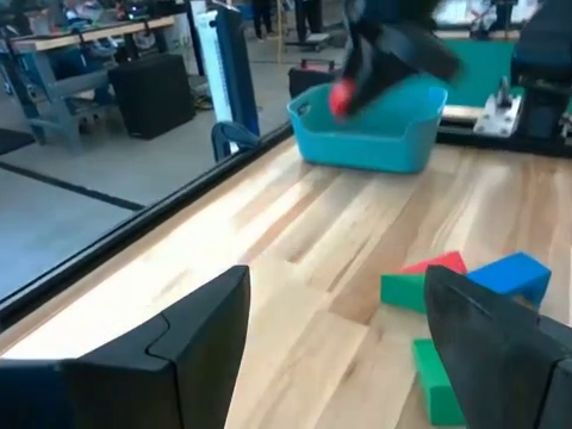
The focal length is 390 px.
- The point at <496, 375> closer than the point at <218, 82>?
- yes
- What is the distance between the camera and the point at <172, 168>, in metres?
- 2.827 m
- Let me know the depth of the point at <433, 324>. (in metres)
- 0.098 m
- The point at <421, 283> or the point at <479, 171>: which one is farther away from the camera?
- the point at <479, 171>
